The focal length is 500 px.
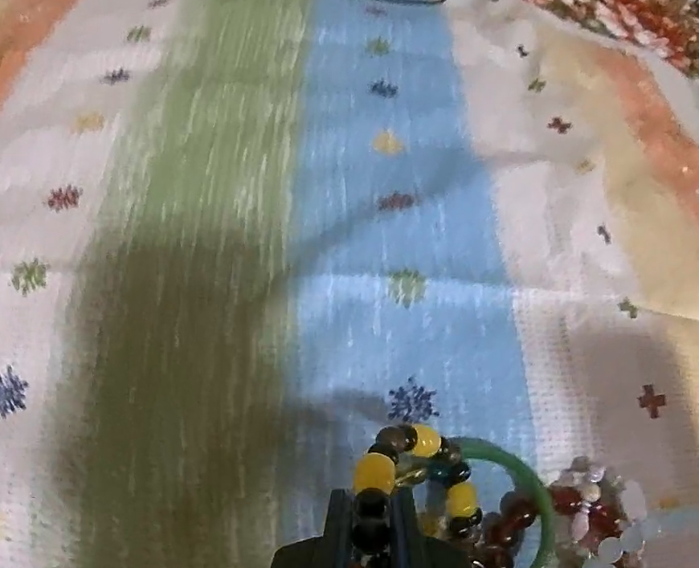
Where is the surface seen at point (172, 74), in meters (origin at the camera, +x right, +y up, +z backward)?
(-0.123, 0.153, -0.312)

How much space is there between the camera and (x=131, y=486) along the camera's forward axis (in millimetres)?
171

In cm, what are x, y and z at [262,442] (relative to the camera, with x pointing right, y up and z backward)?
(-3.6, -6.4, -19.3)

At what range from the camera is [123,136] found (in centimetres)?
27.3

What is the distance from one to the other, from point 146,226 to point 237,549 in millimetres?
164

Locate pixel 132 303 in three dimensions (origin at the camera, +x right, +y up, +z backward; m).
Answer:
(-0.101, -0.005, -0.215)

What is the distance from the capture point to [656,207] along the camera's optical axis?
339mm

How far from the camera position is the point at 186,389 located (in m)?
0.199

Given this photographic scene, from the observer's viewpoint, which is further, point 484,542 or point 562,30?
point 562,30

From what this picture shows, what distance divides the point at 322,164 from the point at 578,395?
191 millimetres

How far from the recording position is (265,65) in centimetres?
33.2

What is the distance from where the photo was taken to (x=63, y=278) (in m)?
0.214

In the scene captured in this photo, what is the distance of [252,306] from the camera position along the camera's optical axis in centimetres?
22.7

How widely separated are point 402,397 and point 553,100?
1.020ft

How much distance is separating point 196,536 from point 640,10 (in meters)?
0.840

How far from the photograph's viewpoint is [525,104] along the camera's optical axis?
1.209ft

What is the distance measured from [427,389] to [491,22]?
1.333ft

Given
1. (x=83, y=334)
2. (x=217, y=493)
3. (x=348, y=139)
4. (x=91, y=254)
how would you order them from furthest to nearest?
(x=348, y=139)
(x=91, y=254)
(x=83, y=334)
(x=217, y=493)

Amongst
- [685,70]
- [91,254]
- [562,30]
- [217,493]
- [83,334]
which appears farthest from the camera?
[685,70]

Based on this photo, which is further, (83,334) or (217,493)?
(83,334)

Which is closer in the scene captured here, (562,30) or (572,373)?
(572,373)

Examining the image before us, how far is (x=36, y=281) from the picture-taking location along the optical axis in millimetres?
210

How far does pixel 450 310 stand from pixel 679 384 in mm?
155
